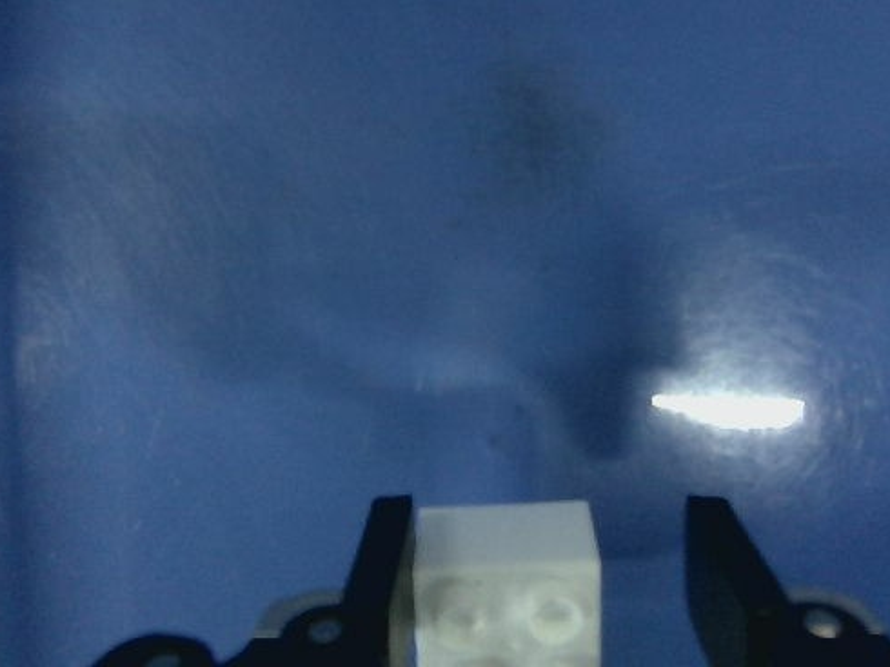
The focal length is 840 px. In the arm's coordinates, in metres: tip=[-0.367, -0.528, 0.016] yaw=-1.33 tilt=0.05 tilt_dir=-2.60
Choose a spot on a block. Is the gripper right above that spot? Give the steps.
Block: pixel (509, 571)
Going straight down, the gripper lands at: (556, 536)
Error right in the image ≈ -0.010 m
Error up in the image ≈ 0.007 m (measured parallel to the ground, though from here the point appears below the landing spot)
Image right, in the arm's axes = (cos(yaw), sin(yaw)) = (cos(-1.33), sin(-1.33)) = (0.238, -0.971)
Image up, in the arm's axes = (-sin(yaw), cos(yaw)) = (0.971, 0.238)
Move = error right × image right + error up × image up = -0.010 × (0.238, -0.971) + 0.007 × (0.971, 0.238) = (0.004, 0.011) m
Target = tip + move = (-0.367, -0.528) + (0.004, 0.011) = (-0.363, -0.517) m
Distance to move = √(0.004² + 0.011²) = 0.012 m
Lined up (within 0.02 m)? 0.012 < 0.02, so yes
